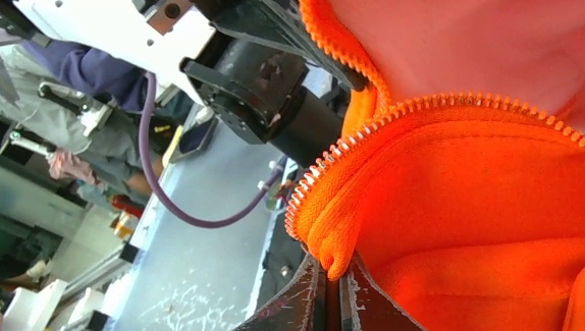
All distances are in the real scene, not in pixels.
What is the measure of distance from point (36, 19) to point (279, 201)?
0.282 metres

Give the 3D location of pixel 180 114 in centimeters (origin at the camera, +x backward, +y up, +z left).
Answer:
(-162.1, 17.5, 38.3)

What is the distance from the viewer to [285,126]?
1.301 ft

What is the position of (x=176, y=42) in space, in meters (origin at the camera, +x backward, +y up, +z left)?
(-0.381, 0.100, 0.093)

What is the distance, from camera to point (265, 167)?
0.554m

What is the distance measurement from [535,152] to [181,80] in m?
0.317

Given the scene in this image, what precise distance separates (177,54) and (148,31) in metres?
0.038

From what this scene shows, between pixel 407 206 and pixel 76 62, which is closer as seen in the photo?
pixel 407 206

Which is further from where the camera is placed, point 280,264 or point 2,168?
point 2,168

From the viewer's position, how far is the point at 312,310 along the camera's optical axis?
3.53 inches

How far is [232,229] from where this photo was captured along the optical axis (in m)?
0.525

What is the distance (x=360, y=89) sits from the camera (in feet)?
0.398

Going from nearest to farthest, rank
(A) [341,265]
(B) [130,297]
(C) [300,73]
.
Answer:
(A) [341,265]
(C) [300,73]
(B) [130,297]

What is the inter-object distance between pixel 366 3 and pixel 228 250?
424 mm

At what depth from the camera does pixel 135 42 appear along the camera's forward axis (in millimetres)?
398

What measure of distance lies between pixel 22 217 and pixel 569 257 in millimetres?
5717

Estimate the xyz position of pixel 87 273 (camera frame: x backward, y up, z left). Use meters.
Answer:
(-0.847, -0.200, 0.373)

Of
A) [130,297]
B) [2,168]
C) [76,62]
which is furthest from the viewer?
[2,168]

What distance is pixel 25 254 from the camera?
501.8cm

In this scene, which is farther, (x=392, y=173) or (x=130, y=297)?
(x=130, y=297)

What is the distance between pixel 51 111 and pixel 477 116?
3.086 metres

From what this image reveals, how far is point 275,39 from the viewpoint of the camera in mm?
159

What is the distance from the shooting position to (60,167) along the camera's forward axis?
3.218m
